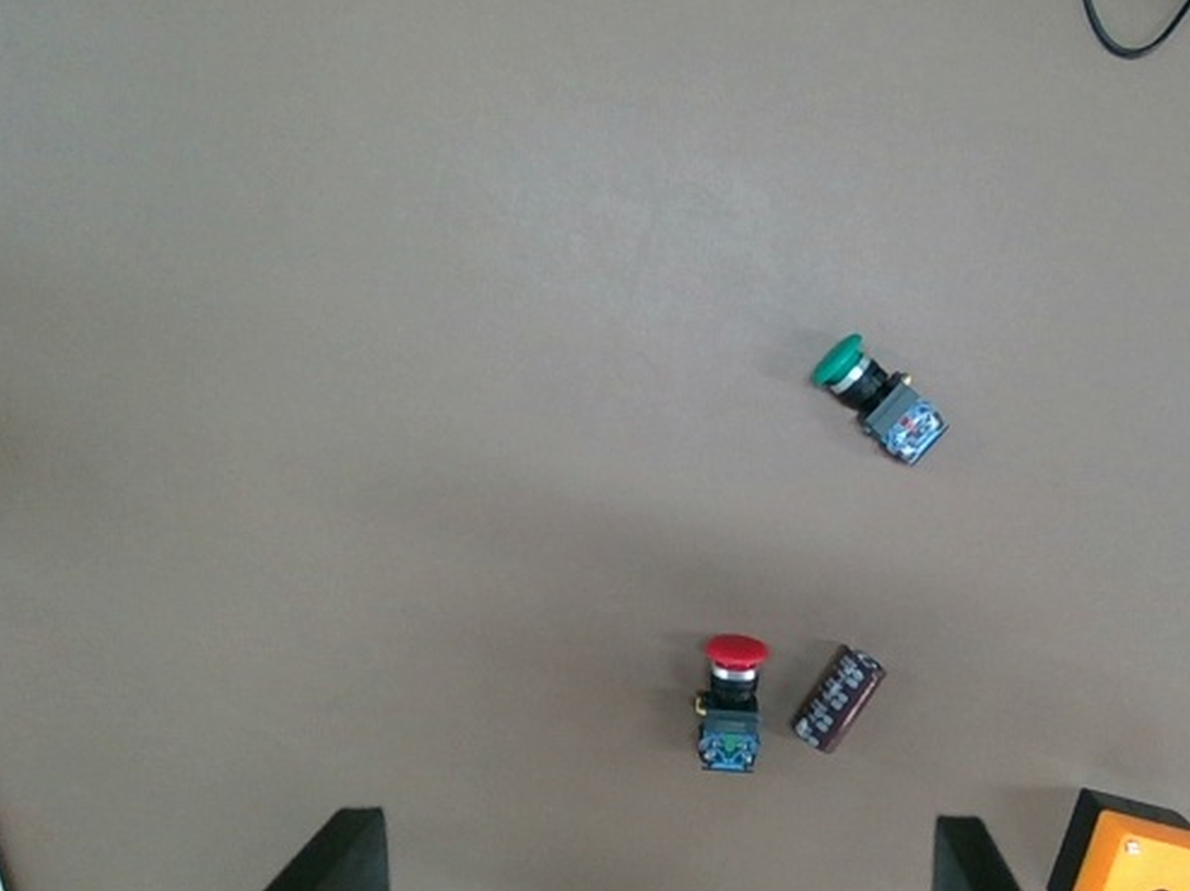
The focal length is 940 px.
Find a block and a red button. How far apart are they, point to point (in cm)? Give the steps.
Block: pixel (1140, 875), depth ≈ 54.9 cm
Red button: pixel (733, 651), depth ≈ 55.7 cm
Offset in the image plane ≈ 27.5 cm
Depth offset = 55.7 − 54.9 = 0.8 cm
Distance = √(offset in the image plane² + depth offset²) = √(27.5² + 0.8²) = 27.5 cm
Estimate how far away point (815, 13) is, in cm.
53.5
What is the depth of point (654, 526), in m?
0.572
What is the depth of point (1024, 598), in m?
0.585
